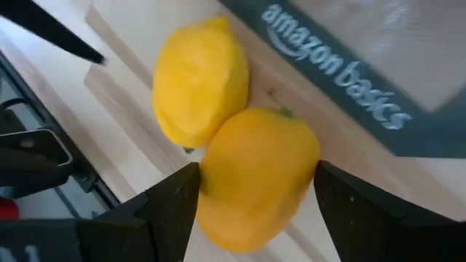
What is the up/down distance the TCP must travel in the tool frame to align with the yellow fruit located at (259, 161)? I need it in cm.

up by 1.1

